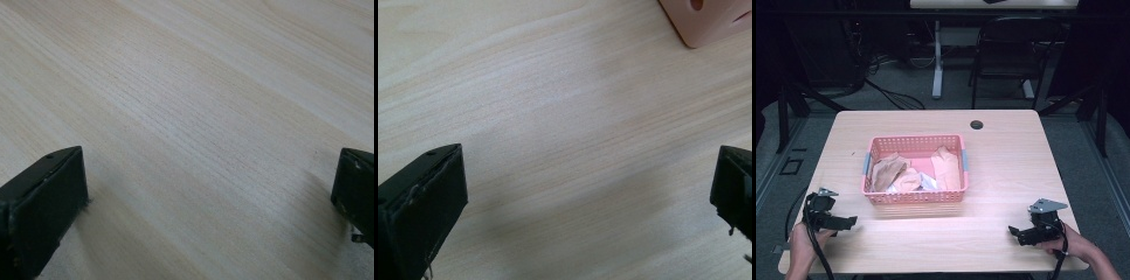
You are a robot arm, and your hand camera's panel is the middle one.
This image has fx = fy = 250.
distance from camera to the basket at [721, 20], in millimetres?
about 104 millimetres
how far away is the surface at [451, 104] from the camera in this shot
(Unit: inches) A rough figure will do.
about 5 inches
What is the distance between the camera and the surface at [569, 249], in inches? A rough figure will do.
about 4 inches
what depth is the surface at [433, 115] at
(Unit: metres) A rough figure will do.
about 0.12 metres
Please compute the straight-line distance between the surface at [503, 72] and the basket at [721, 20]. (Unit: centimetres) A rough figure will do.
about 10 centimetres
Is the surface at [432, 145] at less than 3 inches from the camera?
no
